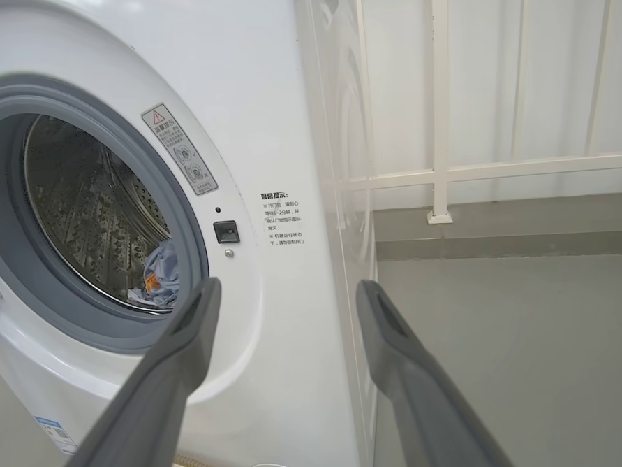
As far as I can tell, the white railing at pixel (530, 166) is 919 mm from the camera.
The camera sees pixel (110, 386) at a depth of 435 mm.
The range from the camera to pixel (213, 211) is 291 mm.
Of pixel (24, 7) and pixel (447, 98), the camera is farther from pixel (447, 98).
Comparing pixel (234, 359) and pixel (255, 240), the more distant object is pixel (234, 359).
As far as I can tell, pixel (249, 289) is 316 mm from the camera.
Pixel (213, 211) lies at a distance from the white railing at pixel (530, 166) of about 913 mm.
